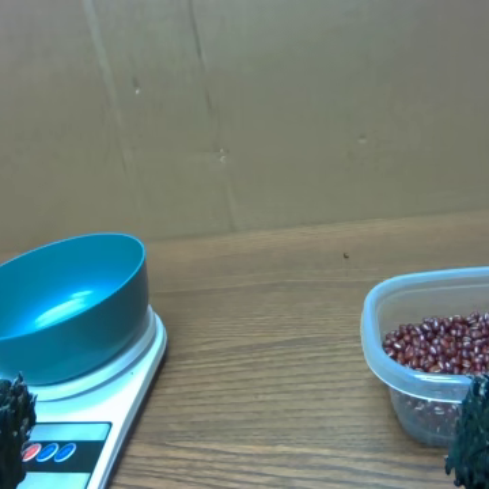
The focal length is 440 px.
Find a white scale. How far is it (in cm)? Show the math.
Location: (87, 406)
Opposite edges: (54, 384), (135, 420)
Span in pixels = √((135 − 54)² + (420 − 384)²) = 89 px
Actual span ≈ 7.0 cm
Depth = focal length × actual span / span in pixels = 440 × 7.0 / 89 = 34.6 cm
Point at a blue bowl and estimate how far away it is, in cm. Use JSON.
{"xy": [84, 280], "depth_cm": 45.3}
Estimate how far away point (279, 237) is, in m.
0.612
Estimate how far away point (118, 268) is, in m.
0.439
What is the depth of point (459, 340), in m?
0.308
